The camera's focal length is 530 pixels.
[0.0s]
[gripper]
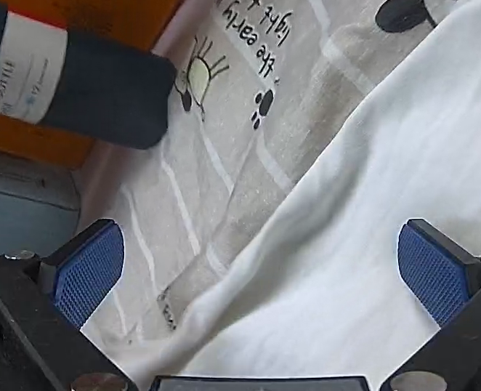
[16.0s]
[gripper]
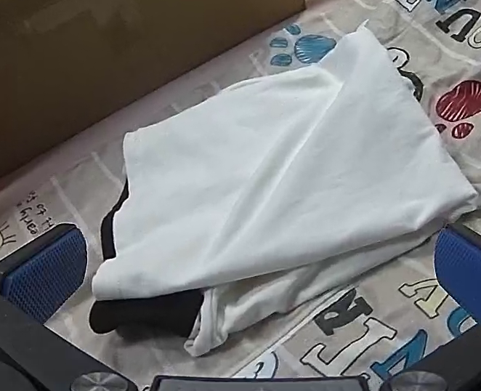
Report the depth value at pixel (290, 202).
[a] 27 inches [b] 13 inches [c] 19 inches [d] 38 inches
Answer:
b
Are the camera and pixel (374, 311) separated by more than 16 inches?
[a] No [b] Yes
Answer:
a
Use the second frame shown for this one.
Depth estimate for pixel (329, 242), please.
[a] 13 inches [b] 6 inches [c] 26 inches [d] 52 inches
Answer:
a
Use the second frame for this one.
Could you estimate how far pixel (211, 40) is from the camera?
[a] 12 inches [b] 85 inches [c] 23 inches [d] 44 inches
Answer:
c
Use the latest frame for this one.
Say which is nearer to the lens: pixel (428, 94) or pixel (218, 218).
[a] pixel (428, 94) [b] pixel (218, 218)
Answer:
b
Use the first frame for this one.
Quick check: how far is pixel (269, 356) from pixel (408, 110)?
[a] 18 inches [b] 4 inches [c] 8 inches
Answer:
b
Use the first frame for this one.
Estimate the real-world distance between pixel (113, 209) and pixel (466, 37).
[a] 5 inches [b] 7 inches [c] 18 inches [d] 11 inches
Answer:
d
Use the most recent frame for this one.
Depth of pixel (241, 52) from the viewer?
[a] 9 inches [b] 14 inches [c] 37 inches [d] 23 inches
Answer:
d
